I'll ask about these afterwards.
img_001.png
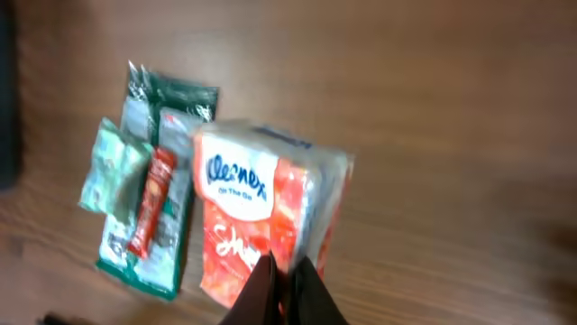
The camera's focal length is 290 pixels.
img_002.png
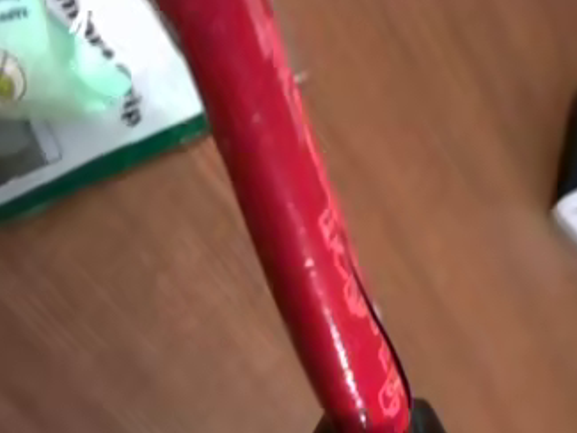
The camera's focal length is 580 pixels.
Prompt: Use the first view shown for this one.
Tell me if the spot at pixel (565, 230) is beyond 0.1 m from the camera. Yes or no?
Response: yes

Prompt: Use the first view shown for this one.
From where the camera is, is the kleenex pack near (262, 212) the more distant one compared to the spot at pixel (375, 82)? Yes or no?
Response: no

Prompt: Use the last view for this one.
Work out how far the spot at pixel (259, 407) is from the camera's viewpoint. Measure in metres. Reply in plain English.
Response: I'd say 0.188 m.

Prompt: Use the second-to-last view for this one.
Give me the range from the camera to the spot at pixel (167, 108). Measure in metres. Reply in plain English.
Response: The depth is 0.362 m.

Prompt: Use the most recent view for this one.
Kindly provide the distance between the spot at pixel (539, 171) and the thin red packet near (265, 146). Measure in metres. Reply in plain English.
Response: Best guess: 0.281 m.

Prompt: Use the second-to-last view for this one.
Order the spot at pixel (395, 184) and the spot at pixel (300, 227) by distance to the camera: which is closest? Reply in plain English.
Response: It looks like the spot at pixel (300, 227) is nearer.

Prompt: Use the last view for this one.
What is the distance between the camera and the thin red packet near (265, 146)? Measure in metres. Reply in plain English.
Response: I'd say 0.063 m.

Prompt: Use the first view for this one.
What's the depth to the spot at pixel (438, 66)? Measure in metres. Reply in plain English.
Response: I'd estimate 0.268 m.

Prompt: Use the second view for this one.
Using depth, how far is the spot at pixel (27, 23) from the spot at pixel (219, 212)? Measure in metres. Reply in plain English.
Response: About 0.080 m apart.

